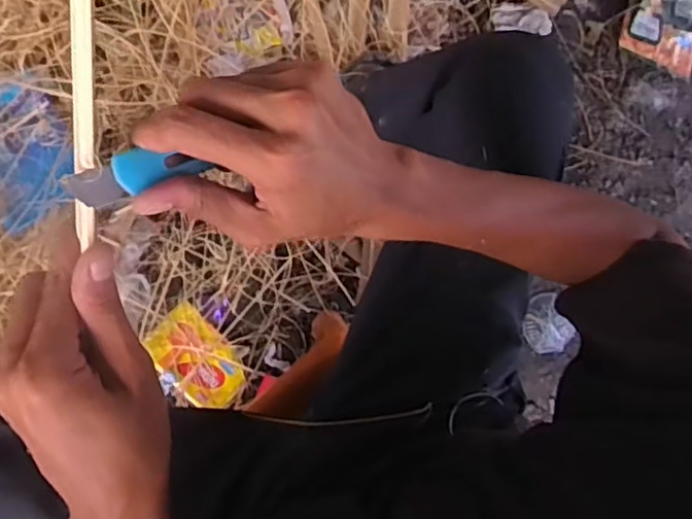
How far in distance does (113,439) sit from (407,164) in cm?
21.2

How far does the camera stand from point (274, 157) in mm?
299

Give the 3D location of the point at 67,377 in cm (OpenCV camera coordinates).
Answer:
(-12.7, 5.4, 30.1)

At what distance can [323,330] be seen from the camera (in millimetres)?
939

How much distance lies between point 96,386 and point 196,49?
0.723m

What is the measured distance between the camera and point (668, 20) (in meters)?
1.076

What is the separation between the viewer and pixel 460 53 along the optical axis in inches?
21.27

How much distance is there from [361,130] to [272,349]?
2.158ft

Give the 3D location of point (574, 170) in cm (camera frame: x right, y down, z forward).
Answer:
(36.0, -14.1, 104.6)

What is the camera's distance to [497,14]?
1.044m

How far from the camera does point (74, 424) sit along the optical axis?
0.305m

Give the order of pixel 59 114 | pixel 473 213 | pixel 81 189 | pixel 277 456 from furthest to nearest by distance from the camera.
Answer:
pixel 59 114
pixel 277 456
pixel 473 213
pixel 81 189

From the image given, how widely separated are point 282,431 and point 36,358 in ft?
1.175

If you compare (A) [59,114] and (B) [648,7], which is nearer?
(A) [59,114]

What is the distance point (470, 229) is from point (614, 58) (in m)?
0.785

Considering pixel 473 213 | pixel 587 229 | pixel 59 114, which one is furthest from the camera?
pixel 59 114

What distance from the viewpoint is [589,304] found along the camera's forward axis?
0.466 meters

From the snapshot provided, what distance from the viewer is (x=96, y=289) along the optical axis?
311 millimetres

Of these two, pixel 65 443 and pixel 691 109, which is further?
pixel 691 109

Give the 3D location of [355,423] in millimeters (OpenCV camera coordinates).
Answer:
(9, 155, 626)

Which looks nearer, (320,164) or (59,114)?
(320,164)

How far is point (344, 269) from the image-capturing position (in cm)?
99.2

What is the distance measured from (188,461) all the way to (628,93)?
866 millimetres
